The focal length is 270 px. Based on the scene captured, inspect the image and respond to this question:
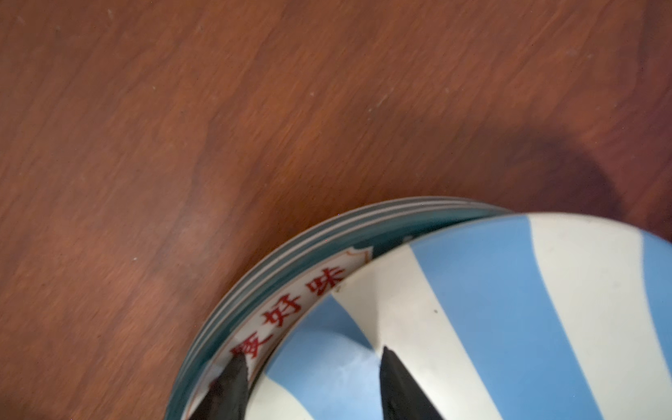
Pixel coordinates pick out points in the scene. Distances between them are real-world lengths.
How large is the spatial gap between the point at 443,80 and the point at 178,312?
5.69 inches

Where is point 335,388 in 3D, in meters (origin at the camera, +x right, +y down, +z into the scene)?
(0.000, 0.060, 0.099)

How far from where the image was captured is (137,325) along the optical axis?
4.36 inches

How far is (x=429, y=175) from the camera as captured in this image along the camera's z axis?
12.5 cm

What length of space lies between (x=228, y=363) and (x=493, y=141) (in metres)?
0.135

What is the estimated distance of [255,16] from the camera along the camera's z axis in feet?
0.314

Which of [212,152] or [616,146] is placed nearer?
[212,152]

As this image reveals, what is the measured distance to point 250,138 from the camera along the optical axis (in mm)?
104

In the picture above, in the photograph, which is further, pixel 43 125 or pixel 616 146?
pixel 616 146

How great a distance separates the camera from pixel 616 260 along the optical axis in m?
0.098

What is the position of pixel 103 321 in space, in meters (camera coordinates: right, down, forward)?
(-0.097, 0.044, 0.107)

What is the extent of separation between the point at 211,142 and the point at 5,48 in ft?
0.224

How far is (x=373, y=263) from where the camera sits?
8.8 centimetres

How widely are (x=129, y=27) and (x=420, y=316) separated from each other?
13.5 cm

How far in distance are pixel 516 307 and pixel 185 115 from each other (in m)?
0.134

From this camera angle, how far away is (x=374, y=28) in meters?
0.106

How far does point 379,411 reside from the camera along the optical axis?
0.104 metres

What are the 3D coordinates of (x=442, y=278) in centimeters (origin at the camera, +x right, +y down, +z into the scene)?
(3.4, 2.1, 9.2)

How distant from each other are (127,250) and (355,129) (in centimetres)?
10.2

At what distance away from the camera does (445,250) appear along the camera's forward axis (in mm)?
89
